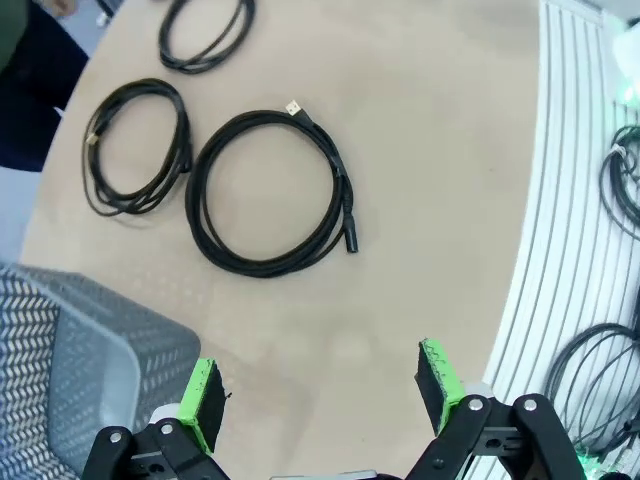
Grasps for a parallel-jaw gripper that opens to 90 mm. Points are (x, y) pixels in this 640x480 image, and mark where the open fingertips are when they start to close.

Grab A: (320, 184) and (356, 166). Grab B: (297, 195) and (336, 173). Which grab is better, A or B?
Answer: A

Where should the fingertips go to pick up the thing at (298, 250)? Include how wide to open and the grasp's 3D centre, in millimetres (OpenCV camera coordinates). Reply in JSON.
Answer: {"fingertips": [[304, 155], [344, 139]], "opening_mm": 43, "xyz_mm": [5, -96, 349]}

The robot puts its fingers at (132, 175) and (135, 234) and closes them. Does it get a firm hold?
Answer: Yes

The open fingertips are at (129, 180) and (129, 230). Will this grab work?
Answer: Yes

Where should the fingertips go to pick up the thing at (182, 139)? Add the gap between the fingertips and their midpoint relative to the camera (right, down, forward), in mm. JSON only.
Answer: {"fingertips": [[168, 134], [206, 126]], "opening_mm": 48, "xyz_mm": [-144, -125, 365]}

